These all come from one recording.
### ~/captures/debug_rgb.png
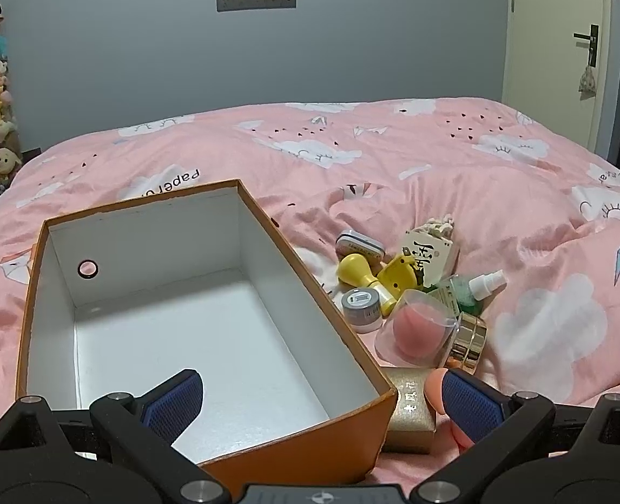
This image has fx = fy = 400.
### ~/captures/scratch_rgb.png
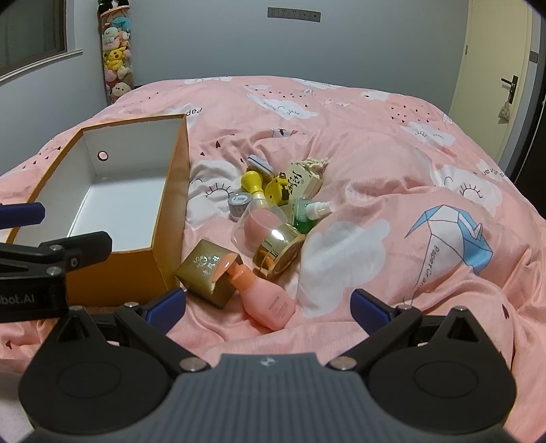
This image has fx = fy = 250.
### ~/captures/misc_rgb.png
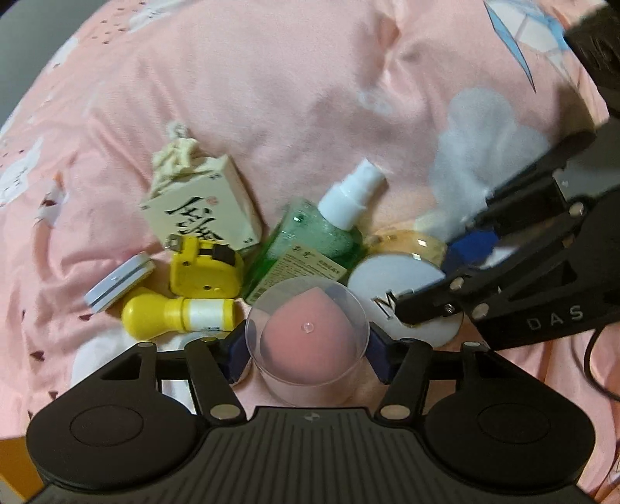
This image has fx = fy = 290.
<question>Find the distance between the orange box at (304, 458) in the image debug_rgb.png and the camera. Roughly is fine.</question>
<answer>0.2 meters</answer>
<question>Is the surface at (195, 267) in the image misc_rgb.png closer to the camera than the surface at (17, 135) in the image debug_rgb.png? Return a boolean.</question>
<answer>True</answer>
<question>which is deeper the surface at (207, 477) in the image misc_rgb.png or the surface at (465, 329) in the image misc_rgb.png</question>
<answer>The surface at (465, 329) in the image misc_rgb.png</answer>
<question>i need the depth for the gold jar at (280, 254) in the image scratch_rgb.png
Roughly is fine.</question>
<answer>0.3 meters</answer>
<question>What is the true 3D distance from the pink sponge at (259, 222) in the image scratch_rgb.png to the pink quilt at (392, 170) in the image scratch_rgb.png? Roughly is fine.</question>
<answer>0.2 meters</answer>
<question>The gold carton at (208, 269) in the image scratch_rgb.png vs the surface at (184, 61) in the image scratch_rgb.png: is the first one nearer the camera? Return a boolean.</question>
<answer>True</answer>
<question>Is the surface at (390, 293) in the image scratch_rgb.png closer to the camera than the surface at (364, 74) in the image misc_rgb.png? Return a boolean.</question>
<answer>False</answer>
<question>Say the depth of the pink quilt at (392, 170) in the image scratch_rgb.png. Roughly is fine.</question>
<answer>0.3 meters</answer>
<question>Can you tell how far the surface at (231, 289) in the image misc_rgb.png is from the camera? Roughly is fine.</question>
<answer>0.2 meters</answer>
